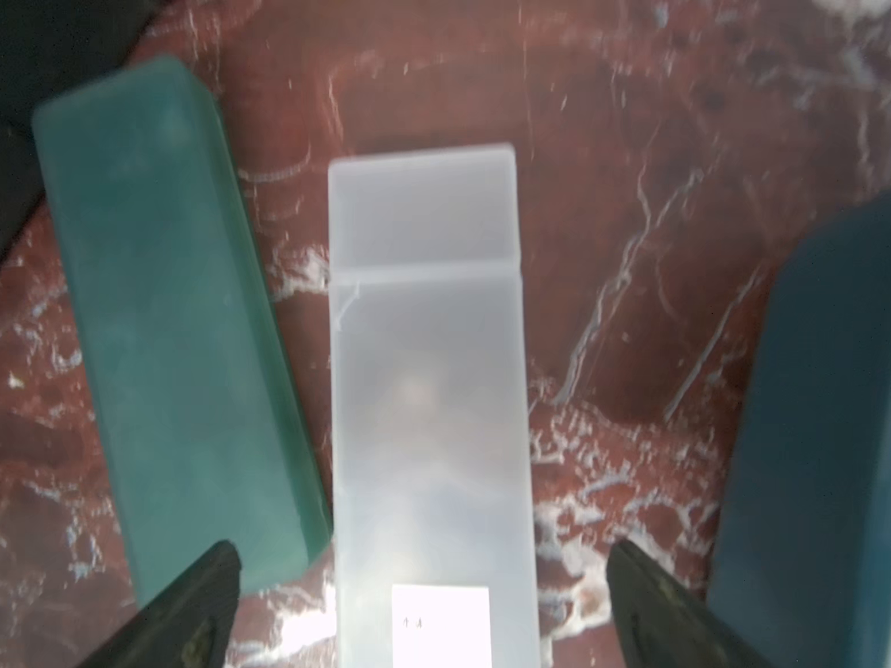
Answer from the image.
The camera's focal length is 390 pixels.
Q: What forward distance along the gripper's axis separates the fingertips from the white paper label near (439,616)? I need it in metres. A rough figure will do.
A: 0.02
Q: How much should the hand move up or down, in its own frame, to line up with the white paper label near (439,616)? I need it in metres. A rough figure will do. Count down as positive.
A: 0.06
